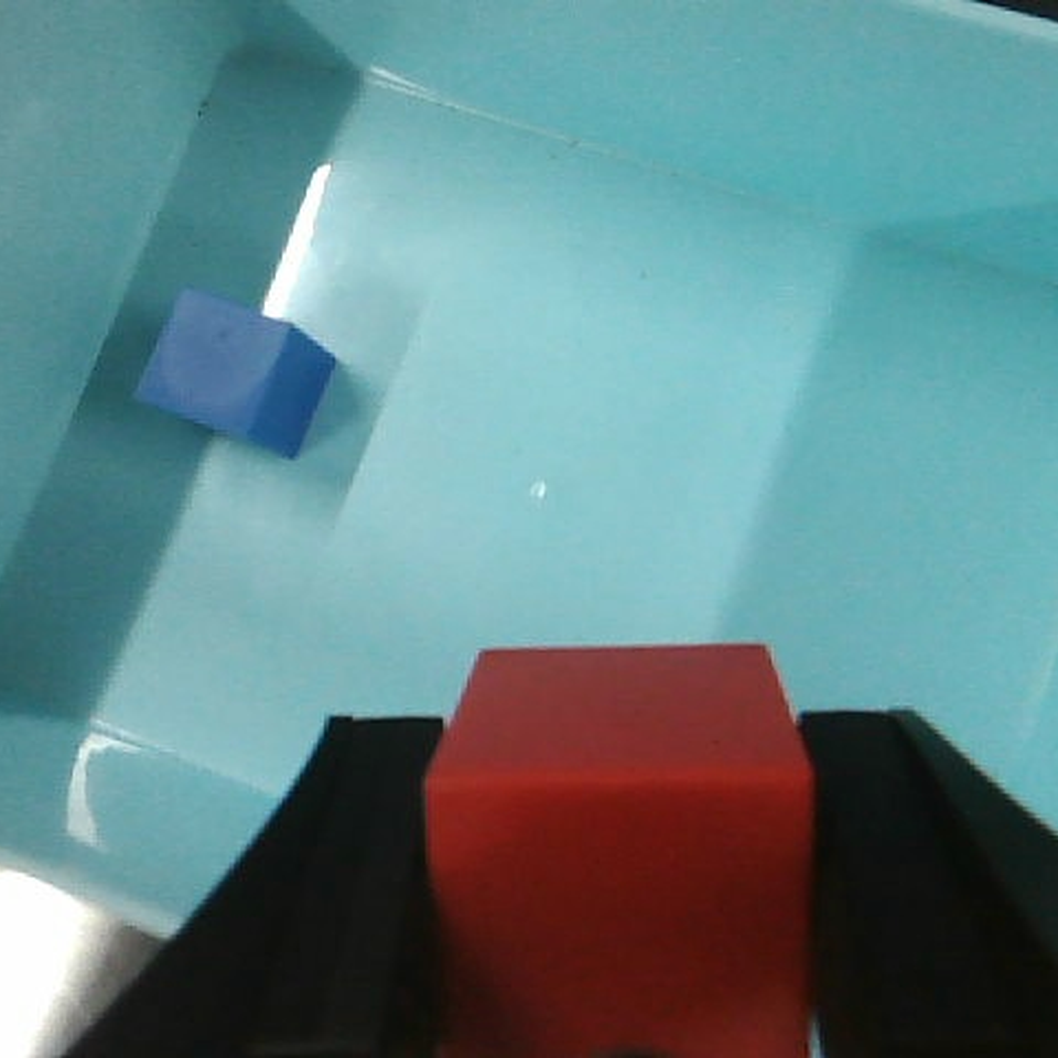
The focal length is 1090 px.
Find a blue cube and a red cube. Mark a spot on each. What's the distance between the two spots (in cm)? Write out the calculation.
Blue cube: at (234, 371), depth ≈ 30.6 cm
Red cube: at (618, 847), depth ≈ 9.2 cm
Offset in the image plane ≈ 12.5 cm
Depth offset = 30.6 - 9.2 = 21.4 cm
Straight-line distance = √(offset in the image plane² + depth offset²) = √(12.5² + 21.4²) = 24.8 cm
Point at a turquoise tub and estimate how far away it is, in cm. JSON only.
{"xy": [970, 133], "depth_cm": 26.6}
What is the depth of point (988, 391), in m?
0.326
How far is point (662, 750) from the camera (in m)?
0.096
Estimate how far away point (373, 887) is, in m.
0.086
